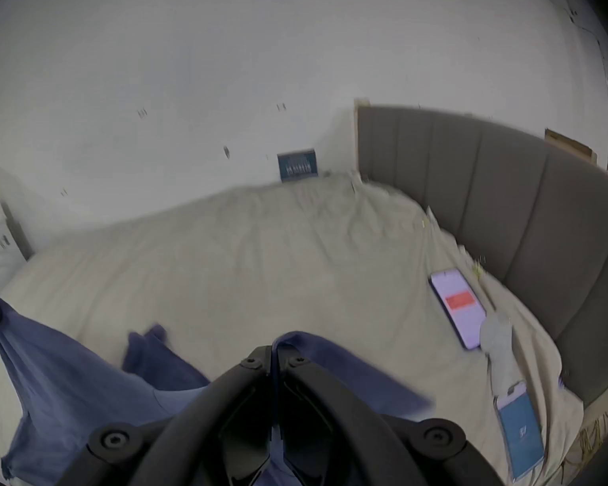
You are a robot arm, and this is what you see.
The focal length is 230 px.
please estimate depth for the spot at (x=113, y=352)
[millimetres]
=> 297 millimetres
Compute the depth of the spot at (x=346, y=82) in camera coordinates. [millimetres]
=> 860 millimetres
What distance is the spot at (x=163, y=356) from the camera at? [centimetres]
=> 28.9 centimetres
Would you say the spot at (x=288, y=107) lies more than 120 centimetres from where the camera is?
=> no
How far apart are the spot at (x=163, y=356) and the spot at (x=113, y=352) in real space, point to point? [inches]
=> 5.6 inches
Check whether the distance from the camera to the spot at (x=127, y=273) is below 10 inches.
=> no
